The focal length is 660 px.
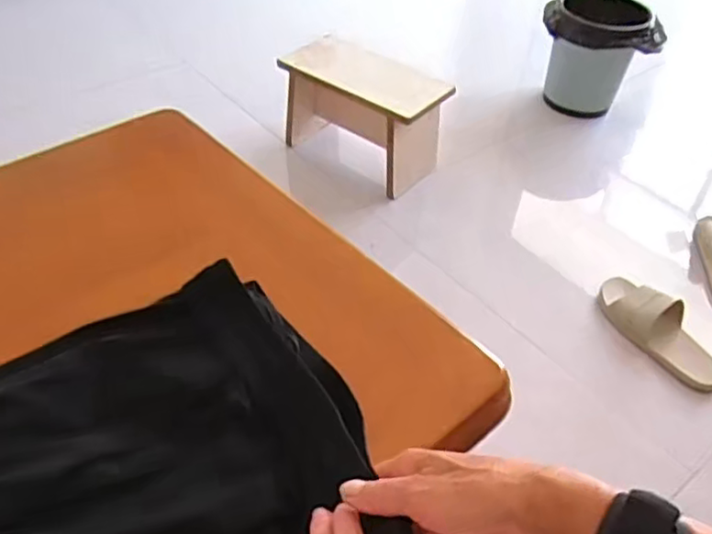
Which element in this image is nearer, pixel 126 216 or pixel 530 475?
pixel 530 475

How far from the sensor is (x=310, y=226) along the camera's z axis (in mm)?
667

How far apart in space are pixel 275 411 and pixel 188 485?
80 millimetres

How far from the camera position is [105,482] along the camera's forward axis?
1.480 ft

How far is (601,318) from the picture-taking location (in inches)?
46.24

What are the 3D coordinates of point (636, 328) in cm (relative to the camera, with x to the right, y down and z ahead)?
(49.0, 10.7, 114.6)

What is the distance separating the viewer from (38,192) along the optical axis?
643 mm

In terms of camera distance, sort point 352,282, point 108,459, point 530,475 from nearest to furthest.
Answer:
point 530,475 < point 108,459 < point 352,282

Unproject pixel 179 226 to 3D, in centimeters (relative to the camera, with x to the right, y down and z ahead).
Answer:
(-17.5, -4.0, 64.8)

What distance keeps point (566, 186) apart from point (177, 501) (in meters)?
1.63

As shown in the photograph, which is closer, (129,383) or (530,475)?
(530,475)

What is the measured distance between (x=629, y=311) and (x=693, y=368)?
13.6 cm

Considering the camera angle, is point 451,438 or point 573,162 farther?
point 573,162

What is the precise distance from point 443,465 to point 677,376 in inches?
35.85

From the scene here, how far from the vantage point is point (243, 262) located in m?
0.63

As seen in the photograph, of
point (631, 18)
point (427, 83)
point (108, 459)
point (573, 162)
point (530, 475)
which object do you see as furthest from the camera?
point (573, 162)

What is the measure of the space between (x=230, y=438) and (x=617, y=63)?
4.727 ft

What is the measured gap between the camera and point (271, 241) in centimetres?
64.3

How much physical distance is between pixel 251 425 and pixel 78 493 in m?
0.12

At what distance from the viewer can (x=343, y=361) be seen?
0.56 meters

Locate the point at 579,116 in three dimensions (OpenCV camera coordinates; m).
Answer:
(0.584, -0.394, 1.712)

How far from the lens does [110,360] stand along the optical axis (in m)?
0.52

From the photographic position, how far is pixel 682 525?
0.30 m
